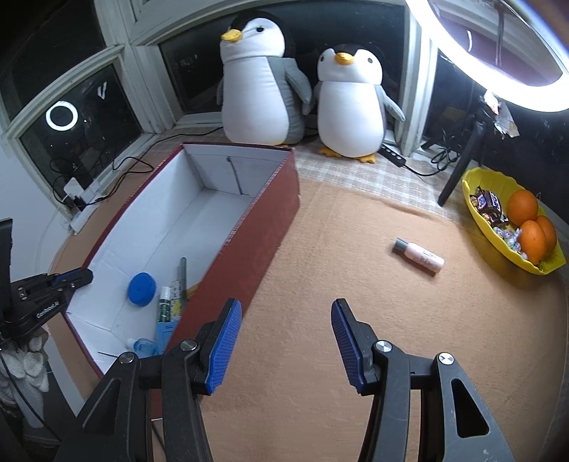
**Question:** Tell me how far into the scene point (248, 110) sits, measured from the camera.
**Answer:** approx. 0.335 metres

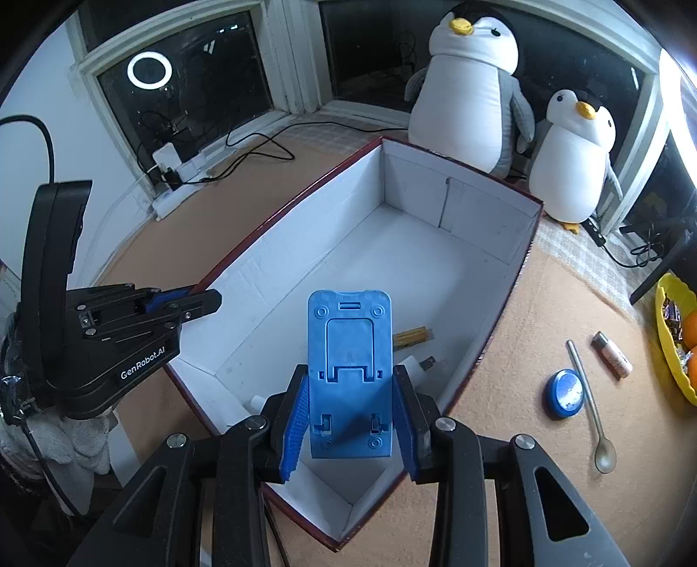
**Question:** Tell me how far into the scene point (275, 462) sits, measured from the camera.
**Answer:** approx. 0.065 metres

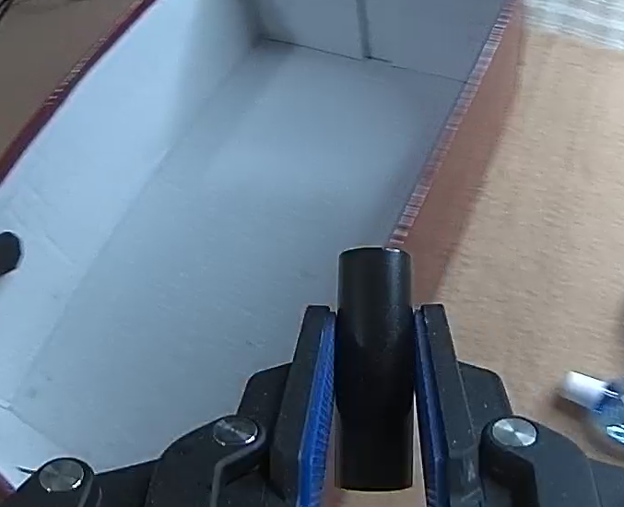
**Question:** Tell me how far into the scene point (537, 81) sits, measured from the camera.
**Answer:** approx. 0.322 metres

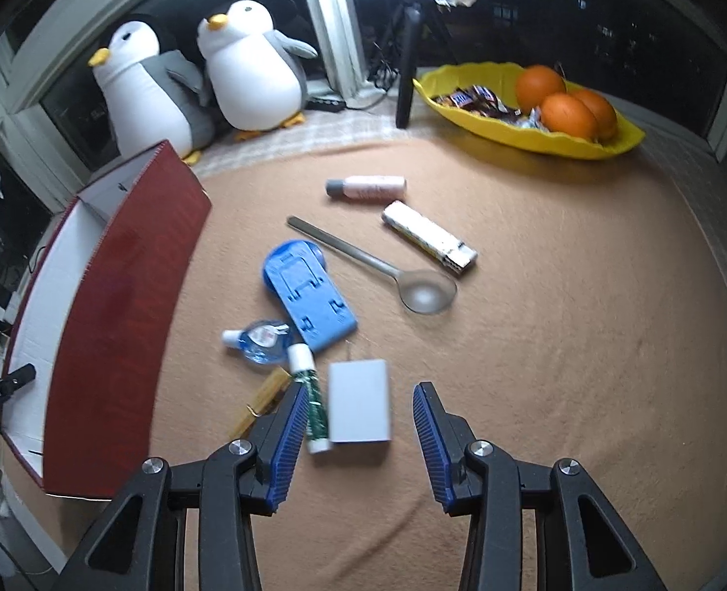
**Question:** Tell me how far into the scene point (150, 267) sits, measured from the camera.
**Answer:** approx. 0.209 metres

